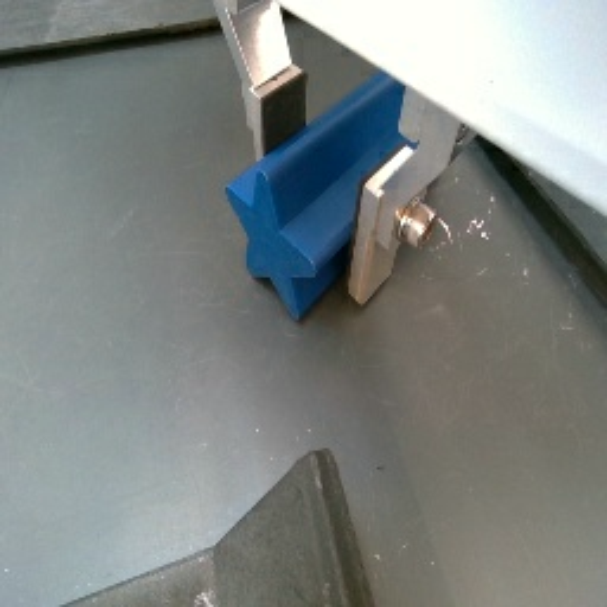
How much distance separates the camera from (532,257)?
5.98 inches

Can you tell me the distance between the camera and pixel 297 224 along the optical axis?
0.408ft

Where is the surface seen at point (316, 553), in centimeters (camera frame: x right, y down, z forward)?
(0.4, 3.4, 6.8)

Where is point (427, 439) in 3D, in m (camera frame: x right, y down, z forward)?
(0.041, 0.031, 0.115)

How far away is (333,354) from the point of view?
5.13 inches

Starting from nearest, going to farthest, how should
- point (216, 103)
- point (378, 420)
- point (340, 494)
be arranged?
1. point (340, 494)
2. point (378, 420)
3. point (216, 103)

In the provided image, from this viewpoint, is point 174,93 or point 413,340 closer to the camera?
point 413,340

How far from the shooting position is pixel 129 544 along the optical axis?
10.1 centimetres

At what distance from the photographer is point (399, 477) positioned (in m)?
0.109

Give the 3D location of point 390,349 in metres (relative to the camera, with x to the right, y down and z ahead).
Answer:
(0.033, 0.012, 0.131)

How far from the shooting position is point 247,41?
0.129 metres

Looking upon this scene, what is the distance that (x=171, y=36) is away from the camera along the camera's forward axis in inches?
10.06

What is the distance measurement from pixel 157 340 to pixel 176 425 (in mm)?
28

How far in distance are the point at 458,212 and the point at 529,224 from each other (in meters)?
0.030

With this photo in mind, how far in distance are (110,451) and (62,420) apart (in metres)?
0.020

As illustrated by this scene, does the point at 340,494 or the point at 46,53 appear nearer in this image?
the point at 340,494

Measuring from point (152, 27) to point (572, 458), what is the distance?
0.927ft

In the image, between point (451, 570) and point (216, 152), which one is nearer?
point (451, 570)

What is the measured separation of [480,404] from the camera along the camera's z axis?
4.74 inches

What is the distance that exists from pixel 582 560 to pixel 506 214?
107mm

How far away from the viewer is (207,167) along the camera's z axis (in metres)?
0.184

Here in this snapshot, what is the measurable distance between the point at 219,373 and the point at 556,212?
0.143m

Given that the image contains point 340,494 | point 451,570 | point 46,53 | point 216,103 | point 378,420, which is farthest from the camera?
point 46,53
